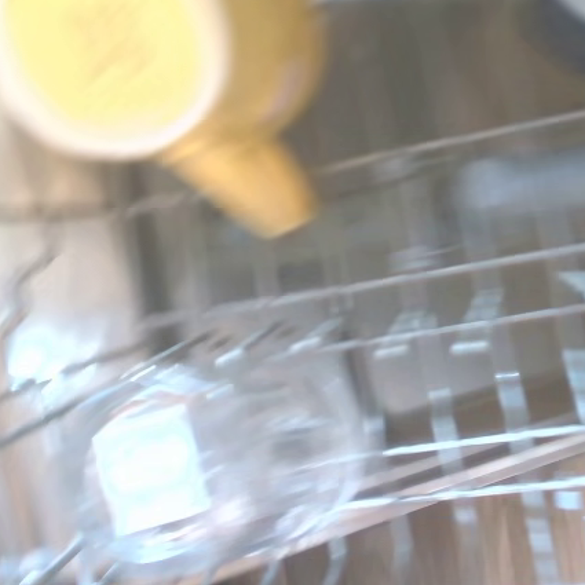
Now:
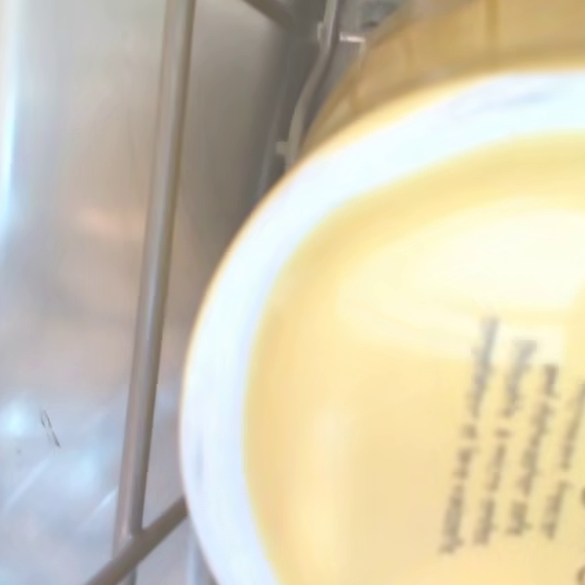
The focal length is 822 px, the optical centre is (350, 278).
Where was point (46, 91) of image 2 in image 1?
out of view
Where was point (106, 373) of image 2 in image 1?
[37, 230]
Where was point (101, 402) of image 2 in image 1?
[39, 248]
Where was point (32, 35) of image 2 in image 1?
out of view
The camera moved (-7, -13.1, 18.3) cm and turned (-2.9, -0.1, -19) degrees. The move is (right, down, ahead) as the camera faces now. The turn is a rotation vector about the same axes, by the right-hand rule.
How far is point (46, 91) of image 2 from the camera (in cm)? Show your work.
In image 1: out of view, so can't triangulate
Depth ~ 24.8 cm
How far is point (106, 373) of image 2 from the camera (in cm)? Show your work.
In image 1: (37, 230)
Lens distortion: small
With the camera's turn undone = (37, 230) rotated by (2.9, 0.1, 19) degrees = (76, 89)
Shift in y = 89 - 373 = -284 px
Pixels from centre = 89 - 278 = -189 px
Depth = (focal length * move down - pixels from centre * move ahead) / shift = (822 * (-13.1) - (-189) * 18.3) / (-284) = (-10768.2 - (-3458.7)) / (-284) = -7309.5 / (-284) = 25.7 cm
